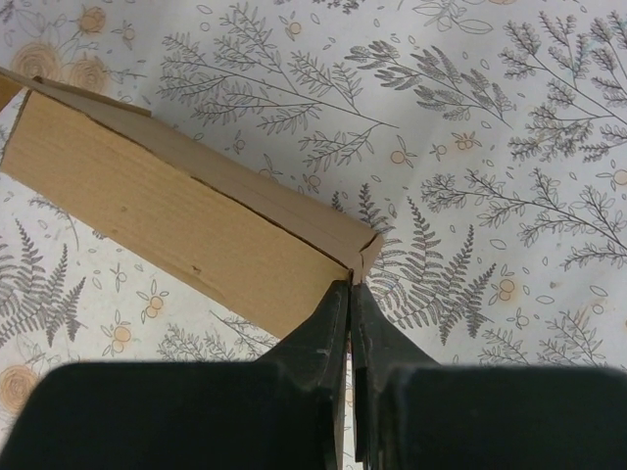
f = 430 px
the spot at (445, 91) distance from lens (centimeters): 25.8
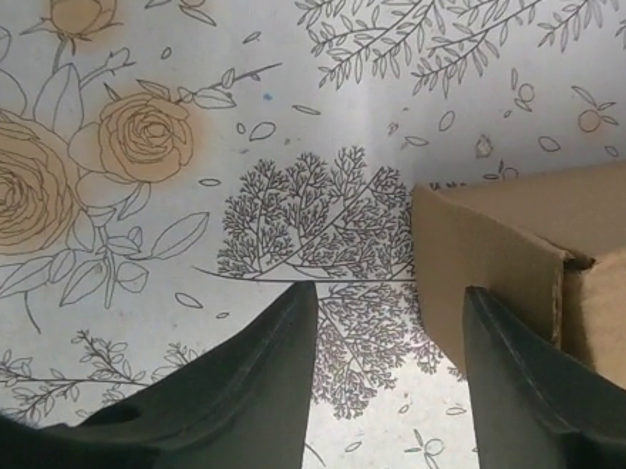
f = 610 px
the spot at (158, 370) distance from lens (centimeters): 19.9
